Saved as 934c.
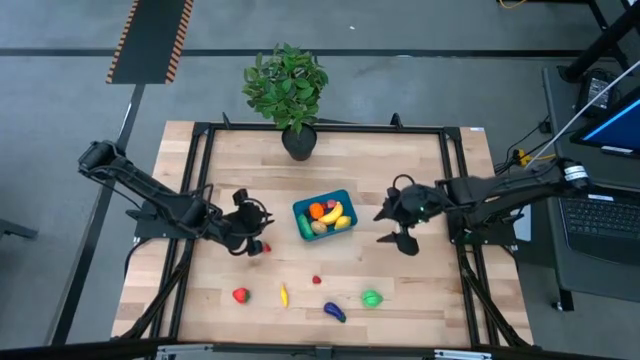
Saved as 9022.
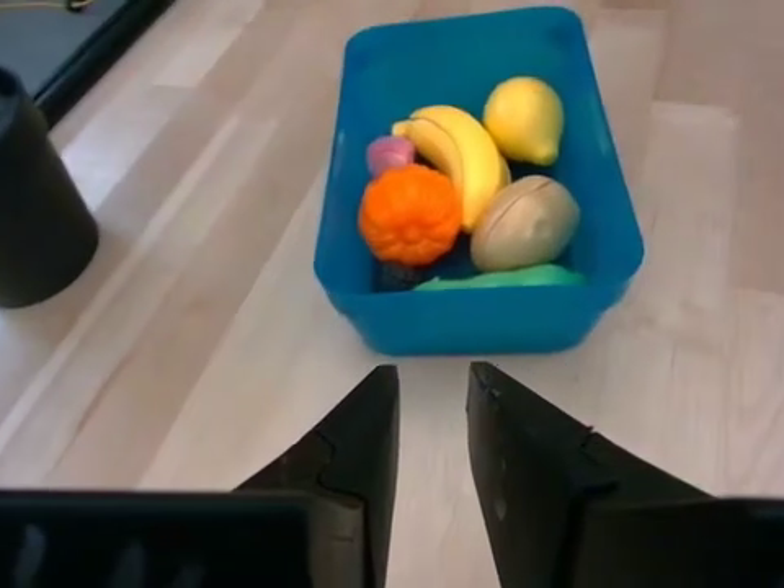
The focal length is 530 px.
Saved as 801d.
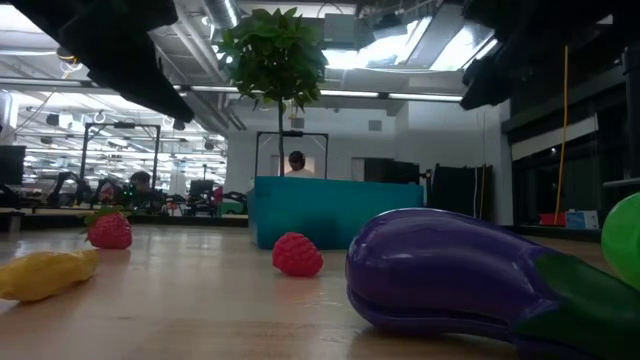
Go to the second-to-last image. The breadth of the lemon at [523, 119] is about 1.6 in.
